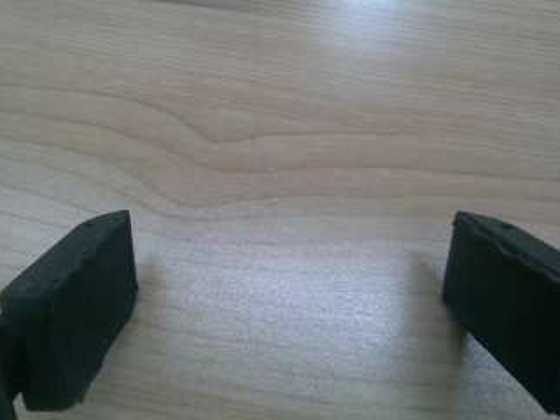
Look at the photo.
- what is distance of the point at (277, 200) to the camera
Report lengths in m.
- 0.115 m
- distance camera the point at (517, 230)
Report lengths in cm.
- 7.9 cm
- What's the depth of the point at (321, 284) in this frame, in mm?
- 104 mm
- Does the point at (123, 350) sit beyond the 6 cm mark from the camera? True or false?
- true
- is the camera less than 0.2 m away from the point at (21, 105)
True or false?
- true
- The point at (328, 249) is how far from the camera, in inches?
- 4.3 in
